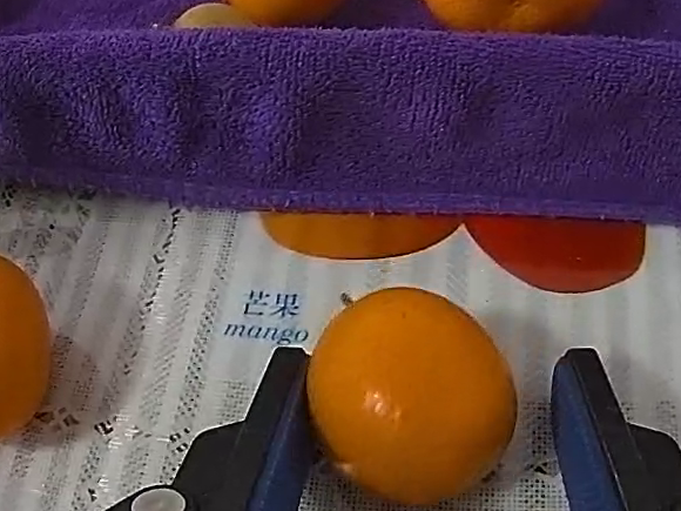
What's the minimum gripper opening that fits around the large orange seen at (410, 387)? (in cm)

3.3

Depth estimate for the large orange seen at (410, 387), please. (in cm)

10.0

